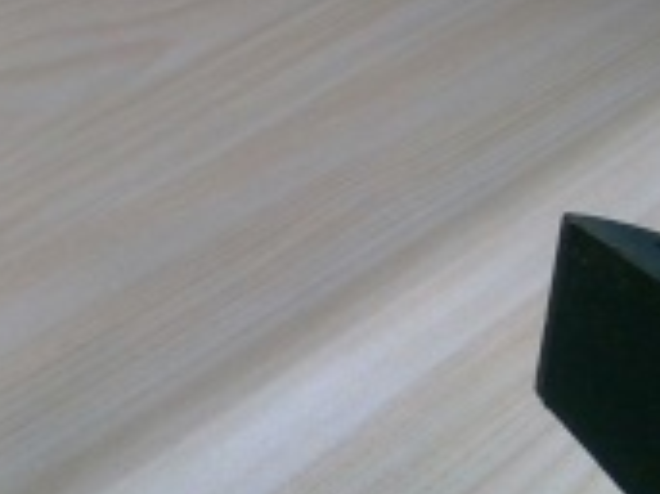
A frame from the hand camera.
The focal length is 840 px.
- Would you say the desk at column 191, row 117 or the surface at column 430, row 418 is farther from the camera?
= desk at column 191, row 117
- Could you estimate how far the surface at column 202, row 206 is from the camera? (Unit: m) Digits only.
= 0.214
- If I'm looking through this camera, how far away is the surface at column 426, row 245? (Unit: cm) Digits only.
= 21.9
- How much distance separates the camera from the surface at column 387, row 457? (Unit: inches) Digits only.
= 7.1
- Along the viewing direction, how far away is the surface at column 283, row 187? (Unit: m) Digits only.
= 0.224
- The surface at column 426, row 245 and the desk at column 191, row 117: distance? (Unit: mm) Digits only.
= 74
